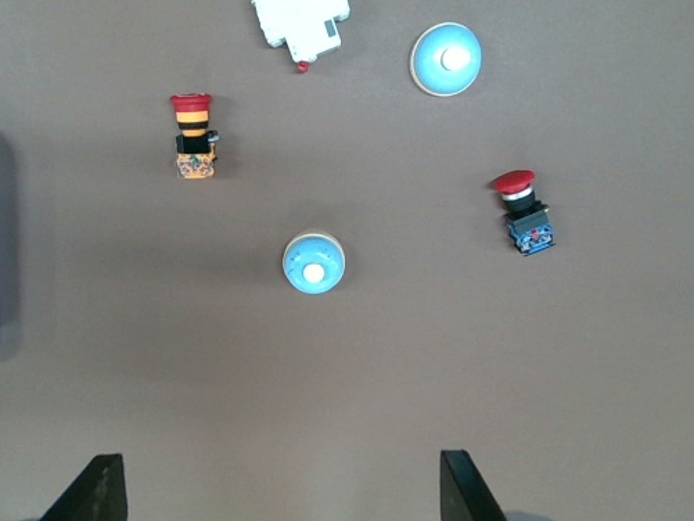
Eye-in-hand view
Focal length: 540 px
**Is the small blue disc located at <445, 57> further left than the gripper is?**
Nope.

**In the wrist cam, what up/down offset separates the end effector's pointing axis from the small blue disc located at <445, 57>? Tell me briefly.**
Target offset 203 millimeters up.

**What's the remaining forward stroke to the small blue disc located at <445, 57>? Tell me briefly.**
317 millimeters in the pointing direction.

